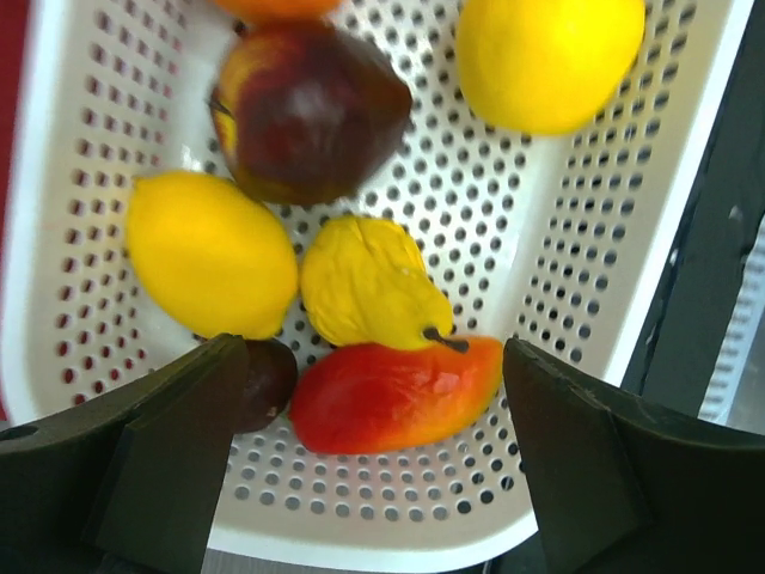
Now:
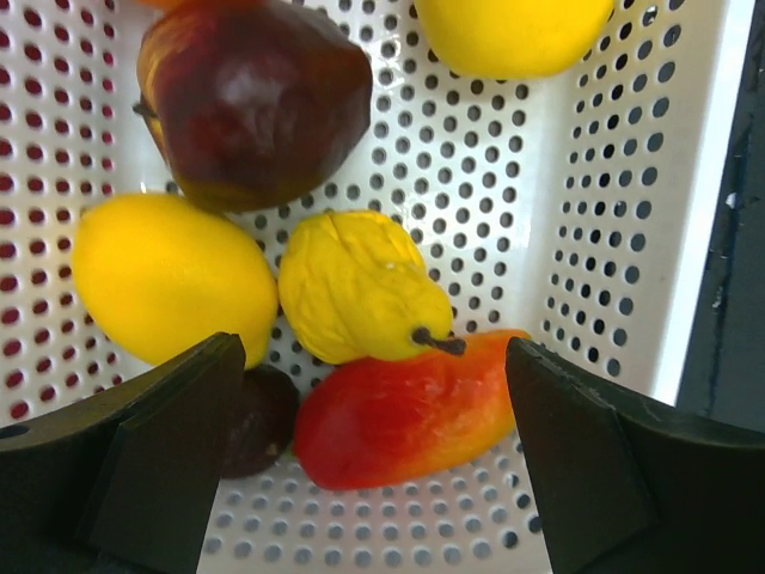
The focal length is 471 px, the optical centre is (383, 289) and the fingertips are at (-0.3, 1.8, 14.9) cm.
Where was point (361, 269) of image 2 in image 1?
[382, 271]
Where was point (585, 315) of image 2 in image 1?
[550, 333]
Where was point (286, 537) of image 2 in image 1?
[278, 487]
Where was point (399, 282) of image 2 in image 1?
[414, 287]
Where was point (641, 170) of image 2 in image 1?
[613, 227]
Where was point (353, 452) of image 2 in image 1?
[343, 423]
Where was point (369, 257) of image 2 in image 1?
[388, 262]
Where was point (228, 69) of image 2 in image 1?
[305, 91]
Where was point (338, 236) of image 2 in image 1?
[363, 239]
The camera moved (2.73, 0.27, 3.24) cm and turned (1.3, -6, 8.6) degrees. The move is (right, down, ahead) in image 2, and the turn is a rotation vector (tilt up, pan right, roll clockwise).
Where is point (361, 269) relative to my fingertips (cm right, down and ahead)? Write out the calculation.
In image 1: (382, 271)
Lens distortion: small
With the camera's turn undone = (382, 271) rotated by (-1.3, 6, -8.6) degrees = (429, 278)
Shift in x = 429 - 361 = 68 px
Pixels from centre = 429 - 383 = 46 px
Depth = (focal length * move right - pixels from centre * move ahead) / shift = (471 * 2.73 - 46 * 3.24) / 68 = (1285.83 - 149.04) / 68 = 1136.79 / 68 = 16.7 cm
Right of the camera = (x - centre x) * depth / focal length = (361 - 383) * 16.7 / 471 = -0.8 cm
Down from the camera = (y - centre y) * depth / focal length = (269 - 289) * 16.7 / 471 = -0.7 cm
From the fingertips = (right, down, depth) - fingertips = (-0.8, -0.7, 16.7) - (-0.3, 1.8, 14.9) = (-0.5, -2.5, 1.8) cm
Is that point where the fingertips would close? no
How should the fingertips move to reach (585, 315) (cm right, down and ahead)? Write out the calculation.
In image 1: (550, 333)
Lens distortion: small
With the camera's turn undone = (550, 333) rotated by (-1.3, 6, -8.6) degrees = (614, 315)
Shift in x = 614 - 585 = 29 px
Pixels from centre = 614 - 383 = 231 px
Depth = (focal length * move right - pixels from centre * move ahead) / shift = (471 * 2.73 - 231 * 3.24) / 29 = (1285.83 - 748.44) / 29 = 537.39 / 29 = 18.5 cm
Right of the camera = (x - centre x) * depth / focal length = (585 - 383) * 18.5 / 471 = 7.9 cm
Down from the camera = (y - centre y) * depth / focal length = (315 - 289) * 18.5 / 471 = 1.0 cm
From the fingertips = (right, down, depth) - fingertips = (7.9, 1.0, 18.5) - (-0.3, 1.8, 14.9) = (8.2, -0.8, 3.6) cm
Is that point where the fingertips would close? no
